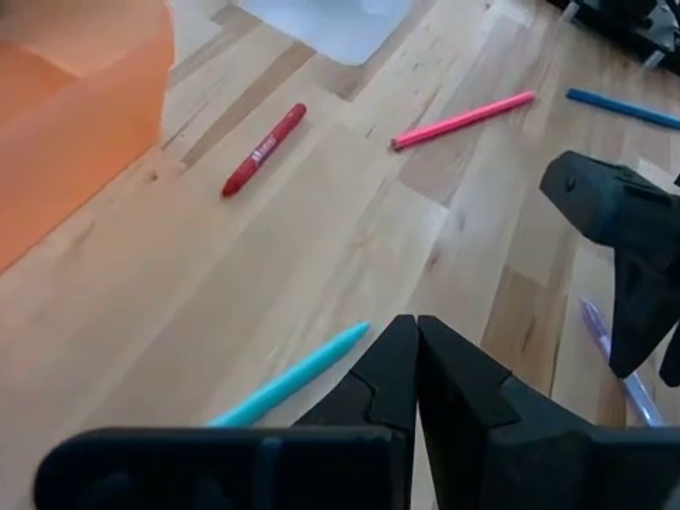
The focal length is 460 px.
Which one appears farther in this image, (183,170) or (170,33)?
(183,170)

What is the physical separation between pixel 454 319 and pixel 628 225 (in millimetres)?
93

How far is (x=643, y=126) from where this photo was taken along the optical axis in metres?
0.40

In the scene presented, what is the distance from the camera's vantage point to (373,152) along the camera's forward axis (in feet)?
0.94

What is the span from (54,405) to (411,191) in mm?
201

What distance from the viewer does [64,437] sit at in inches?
6.56

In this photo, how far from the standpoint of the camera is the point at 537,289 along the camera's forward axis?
259 millimetres

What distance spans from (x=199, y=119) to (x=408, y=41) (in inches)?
7.68

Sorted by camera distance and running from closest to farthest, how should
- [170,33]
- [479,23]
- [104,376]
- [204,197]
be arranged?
[104,376], [170,33], [204,197], [479,23]

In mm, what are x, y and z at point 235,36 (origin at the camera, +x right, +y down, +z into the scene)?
(-69, -147, 316)

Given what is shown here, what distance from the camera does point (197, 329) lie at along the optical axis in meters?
0.20

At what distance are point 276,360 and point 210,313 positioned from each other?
35mm

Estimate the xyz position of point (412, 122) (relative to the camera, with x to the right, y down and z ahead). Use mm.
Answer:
(51, -91, 314)

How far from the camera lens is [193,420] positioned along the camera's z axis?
17.9 centimetres

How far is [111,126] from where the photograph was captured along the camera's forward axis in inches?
8.02

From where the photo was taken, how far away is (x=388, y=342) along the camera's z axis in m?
0.09

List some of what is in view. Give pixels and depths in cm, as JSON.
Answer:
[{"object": "pink pencil", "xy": [463, 121], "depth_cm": 32.3}, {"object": "red crayon", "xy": [265, 146], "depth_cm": 26.0}, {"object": "teal pen", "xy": [295, 381], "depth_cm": 19.4}]

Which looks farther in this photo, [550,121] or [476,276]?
[550,121]
